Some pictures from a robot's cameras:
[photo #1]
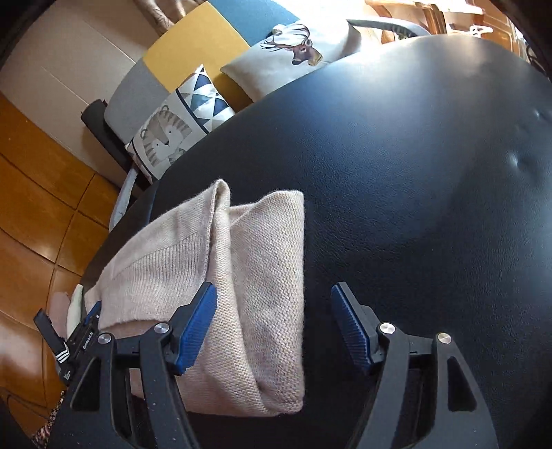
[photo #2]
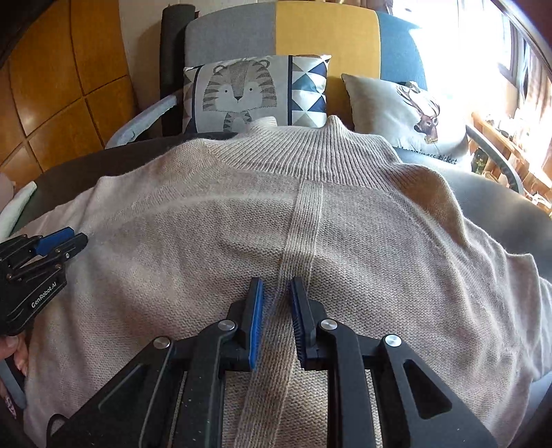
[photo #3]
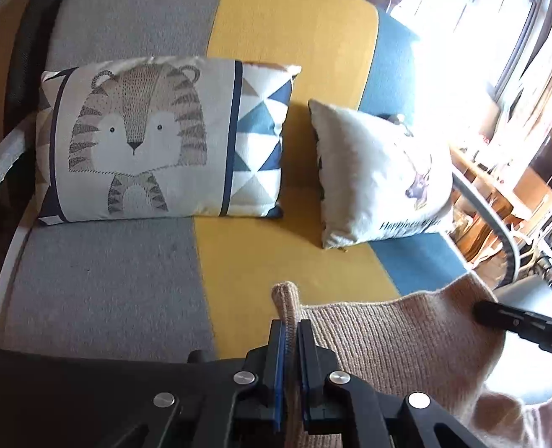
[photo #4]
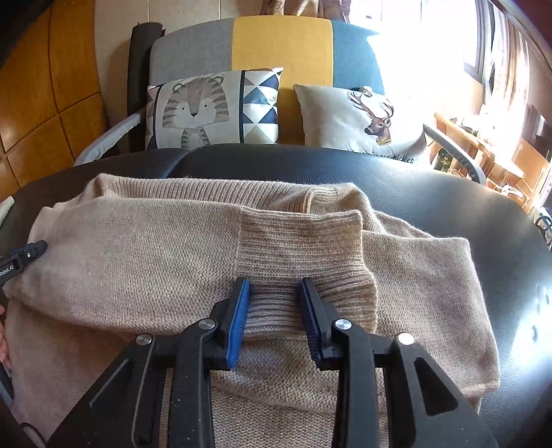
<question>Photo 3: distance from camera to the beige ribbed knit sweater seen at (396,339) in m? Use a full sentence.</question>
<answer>From the lens, the beige ribbed knit sweater seen at (396,339) is about 0.127 m away.</answer>
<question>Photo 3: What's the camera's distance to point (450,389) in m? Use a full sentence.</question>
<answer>The distance between the camera and point (450,389) comes out to 0.105 m.</answer>
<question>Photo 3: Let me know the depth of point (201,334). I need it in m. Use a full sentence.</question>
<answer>Looking through the camera, point (201,334) is about 0.316 m away.</answer>
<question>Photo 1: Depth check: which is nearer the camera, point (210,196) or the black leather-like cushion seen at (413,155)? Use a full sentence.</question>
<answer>Of point (210,196) and the black leather-like cushion seen at (413,155), the lower depth value goes to the black leather-like cushion seen at (413,155).</answer>
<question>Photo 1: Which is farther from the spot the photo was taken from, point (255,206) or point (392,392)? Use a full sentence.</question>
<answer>Looking at point (255,206) and point (392,392), the one further back is point (255,206).</answer>
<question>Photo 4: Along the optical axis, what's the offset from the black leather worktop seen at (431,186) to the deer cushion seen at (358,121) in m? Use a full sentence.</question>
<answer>The difference in camera distance, the deer cushion seen at (358,121) minus the black leather worktop seen at (431,186), is 0.323 m.</answer>
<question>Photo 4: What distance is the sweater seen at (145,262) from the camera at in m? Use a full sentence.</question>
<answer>Relative to the camera, the sweater seen at (145,262) sits at a depth of 0.122 m.</answer>
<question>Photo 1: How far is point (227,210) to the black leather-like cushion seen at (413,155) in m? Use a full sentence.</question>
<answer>The vector from point (227,210) to the black leather-like cushion seen at (413,155) has a length of 0.169 m.</answer>
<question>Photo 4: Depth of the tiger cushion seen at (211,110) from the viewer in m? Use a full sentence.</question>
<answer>Along the camera's viewing axis, the tiger cushion seen at (211,110) is 0.600 m out.</answer>
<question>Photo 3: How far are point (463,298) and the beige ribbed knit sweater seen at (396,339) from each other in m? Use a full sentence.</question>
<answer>A straight line from point (463,298) to the beige ribbed knit sweater seen at (396,339) would be 0.078 m long.</answer>
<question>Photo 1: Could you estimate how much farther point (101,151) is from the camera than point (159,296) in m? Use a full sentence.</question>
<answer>Compared with point (159,296), point (101,151) is farther from the lens by 0.849 m.</answer>
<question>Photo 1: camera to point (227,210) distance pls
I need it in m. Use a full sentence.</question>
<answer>Relative to the camera, point (227,210) sits at a depth of 0.193 m.</answer>
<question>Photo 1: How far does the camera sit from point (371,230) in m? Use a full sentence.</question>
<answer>The range from the camera to point (371,230) is 0.133 m.</answer>
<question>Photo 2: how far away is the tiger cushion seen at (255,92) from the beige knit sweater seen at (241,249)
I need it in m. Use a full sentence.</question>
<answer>The distance separating the beige knit sweater seen at (241,249) and the tiger cushion seen at (255,92) is roughly 0.600 m.</answer>
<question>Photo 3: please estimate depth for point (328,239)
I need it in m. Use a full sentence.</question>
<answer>Measured from the camera, point (328,239) is 0.510 m away.</answer>
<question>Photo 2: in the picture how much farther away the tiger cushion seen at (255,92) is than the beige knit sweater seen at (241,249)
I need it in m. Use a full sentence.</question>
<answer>Measured from the camera, the tiger cushion seen at (255,92) sits behind the beige knit sweater seen at (241,249) by 0.414 m.</answer>
